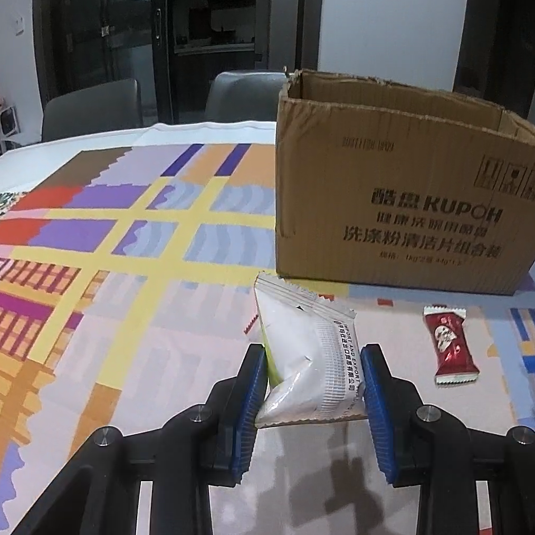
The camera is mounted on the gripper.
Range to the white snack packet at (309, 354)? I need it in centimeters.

It's about 10.3cm away.

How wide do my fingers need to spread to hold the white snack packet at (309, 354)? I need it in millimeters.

32mm or so.

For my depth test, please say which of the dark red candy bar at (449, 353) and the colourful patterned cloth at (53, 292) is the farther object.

That's the colourful patterned cloth.

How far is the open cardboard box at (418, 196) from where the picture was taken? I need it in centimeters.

Approximately 21.0cm.

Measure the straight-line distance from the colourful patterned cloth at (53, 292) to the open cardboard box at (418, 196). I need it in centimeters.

I'd say 33.4cm.

